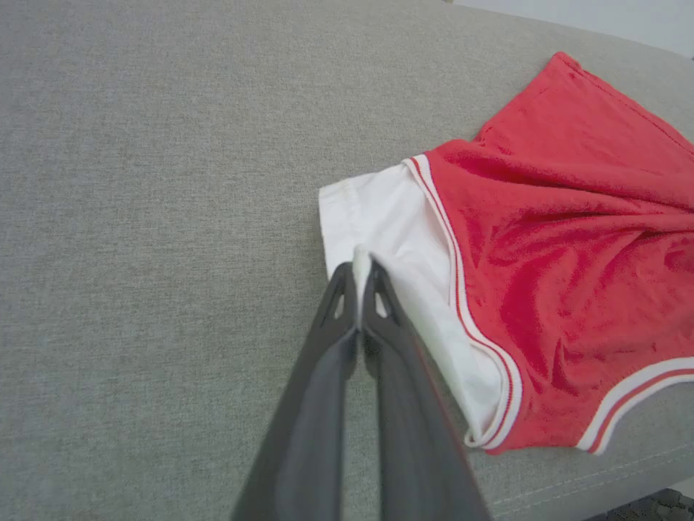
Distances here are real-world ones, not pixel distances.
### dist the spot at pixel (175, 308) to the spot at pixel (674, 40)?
72.4 inches.

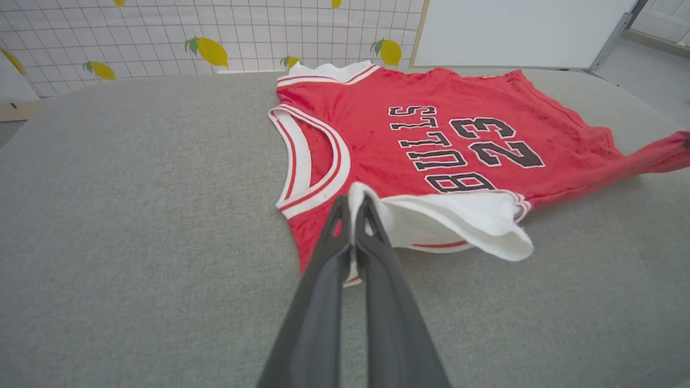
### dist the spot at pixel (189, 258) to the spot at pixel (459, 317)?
8.1 inches.

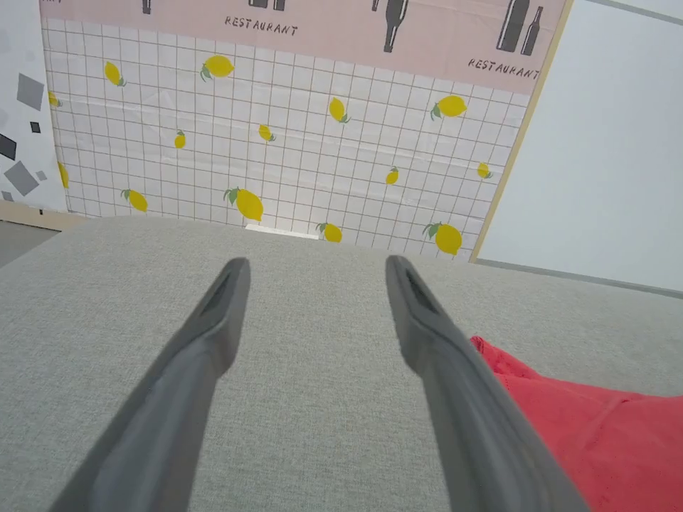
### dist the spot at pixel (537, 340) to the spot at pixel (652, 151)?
44.0 inches.

